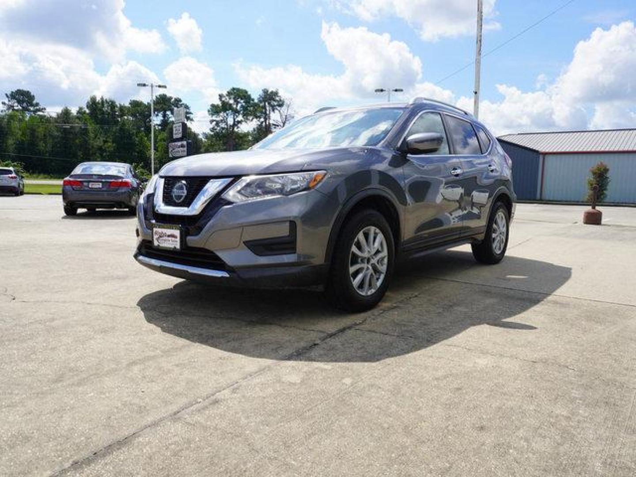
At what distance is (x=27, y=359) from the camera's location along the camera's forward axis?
9.59ft

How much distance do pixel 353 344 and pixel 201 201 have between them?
1407mm

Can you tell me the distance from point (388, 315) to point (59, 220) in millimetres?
9314

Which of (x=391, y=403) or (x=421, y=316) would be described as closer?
(x=391, y=403)

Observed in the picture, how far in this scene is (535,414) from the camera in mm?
2393

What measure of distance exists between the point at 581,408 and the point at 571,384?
0.97 ft

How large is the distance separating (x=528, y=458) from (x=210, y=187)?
8.26 ft

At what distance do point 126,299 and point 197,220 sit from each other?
1.20 metres

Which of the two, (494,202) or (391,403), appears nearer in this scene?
(391,403)

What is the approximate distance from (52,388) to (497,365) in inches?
92.0

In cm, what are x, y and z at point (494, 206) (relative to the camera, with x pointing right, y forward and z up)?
(209, 624, 37)

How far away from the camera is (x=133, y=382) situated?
2.65 metres

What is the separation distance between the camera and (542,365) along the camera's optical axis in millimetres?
2975

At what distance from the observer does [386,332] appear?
3.53 meters

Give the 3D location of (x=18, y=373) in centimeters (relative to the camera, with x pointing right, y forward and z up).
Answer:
(-155, 273, -70)

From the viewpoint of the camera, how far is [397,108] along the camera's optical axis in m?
4.82

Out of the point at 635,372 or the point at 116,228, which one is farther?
the point at 116,228

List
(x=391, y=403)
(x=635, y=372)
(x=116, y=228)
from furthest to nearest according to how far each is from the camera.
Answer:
(x=116, y=228)
(x=635, y=372)
(x=391, y=403)

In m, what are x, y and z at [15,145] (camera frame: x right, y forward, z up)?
(-45.47, 79.06, 13.90)

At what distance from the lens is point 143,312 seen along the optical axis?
392 cm

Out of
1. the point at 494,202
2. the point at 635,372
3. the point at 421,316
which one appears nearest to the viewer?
the point at 635,372

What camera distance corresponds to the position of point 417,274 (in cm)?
564

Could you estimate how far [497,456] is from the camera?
2.04 metres
